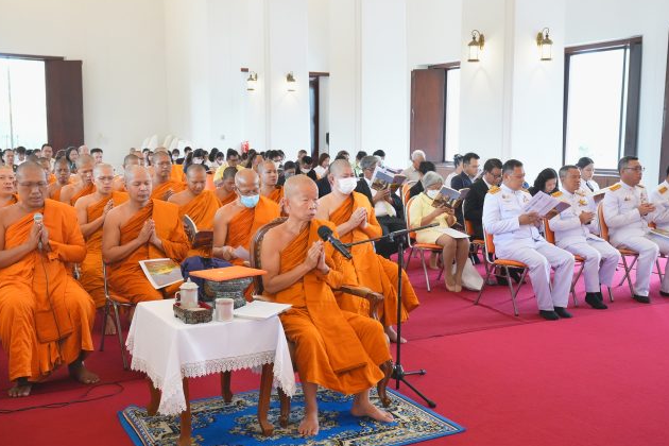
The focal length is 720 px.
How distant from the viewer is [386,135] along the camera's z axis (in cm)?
1474

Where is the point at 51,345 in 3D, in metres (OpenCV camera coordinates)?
(-1.90, 0.83, 4.83)

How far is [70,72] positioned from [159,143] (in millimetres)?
2971

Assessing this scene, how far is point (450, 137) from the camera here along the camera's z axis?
17592mm

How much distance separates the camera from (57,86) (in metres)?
19.4

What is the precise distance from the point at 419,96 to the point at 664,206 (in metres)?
10.4

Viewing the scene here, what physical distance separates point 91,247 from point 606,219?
5422 millimetres

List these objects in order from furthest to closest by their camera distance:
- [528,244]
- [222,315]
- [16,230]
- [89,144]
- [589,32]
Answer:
[89,144] > [589,32] > [528,244] > [16,230] > [222,315]

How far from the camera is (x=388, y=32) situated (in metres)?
14.4

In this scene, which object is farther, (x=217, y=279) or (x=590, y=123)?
(x=590, y=123)

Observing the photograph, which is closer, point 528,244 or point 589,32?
point 528,244

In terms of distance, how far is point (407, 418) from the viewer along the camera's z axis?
427cm

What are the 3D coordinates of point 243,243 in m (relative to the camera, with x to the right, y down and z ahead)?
(-0.75, 0.17, 5.92)

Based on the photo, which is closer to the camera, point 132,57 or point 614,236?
point 614,236

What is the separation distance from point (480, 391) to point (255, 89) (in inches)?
478

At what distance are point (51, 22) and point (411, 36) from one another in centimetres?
957

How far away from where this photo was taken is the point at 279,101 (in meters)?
15.4

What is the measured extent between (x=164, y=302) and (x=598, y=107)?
11.4m

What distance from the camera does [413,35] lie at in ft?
60.7

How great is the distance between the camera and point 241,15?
1851 centimetres

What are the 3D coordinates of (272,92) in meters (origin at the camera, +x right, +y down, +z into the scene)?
(-1.32, -2.76, 15.33)

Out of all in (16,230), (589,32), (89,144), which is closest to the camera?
(16,230)

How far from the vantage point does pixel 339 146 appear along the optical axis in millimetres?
15022
